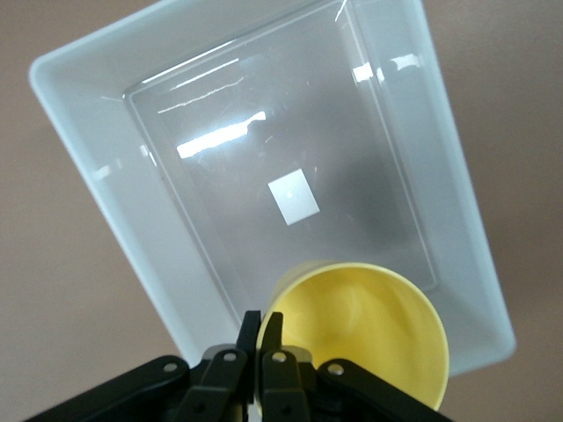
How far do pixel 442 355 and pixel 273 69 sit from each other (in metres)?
0.258

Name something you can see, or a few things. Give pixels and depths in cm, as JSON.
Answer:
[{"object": "cup", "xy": [365, 327], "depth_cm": 20.6}]

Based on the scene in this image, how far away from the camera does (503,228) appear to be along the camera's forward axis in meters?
0.333

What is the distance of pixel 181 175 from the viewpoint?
12.78 inches

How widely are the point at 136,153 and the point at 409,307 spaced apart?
0.834 ft

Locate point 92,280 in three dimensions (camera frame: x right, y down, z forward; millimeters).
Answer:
(-196, 67, 347)

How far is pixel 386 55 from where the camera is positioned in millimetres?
280

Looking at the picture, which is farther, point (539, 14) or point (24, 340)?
point (24, 340)

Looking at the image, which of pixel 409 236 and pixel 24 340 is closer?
pixel 409 236

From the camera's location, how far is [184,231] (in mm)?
332

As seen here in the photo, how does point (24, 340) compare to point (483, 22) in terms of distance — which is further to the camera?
point (24, 340)

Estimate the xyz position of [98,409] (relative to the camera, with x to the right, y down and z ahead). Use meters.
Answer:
(-0.050, 0.052, 0.090)

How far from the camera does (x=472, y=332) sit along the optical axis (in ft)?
0.913

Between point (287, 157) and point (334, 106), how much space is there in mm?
63

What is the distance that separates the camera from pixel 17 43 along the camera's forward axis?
0.297 m

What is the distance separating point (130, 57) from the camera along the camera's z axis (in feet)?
0.835

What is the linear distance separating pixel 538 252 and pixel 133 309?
0.418 m

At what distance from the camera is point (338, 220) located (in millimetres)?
333
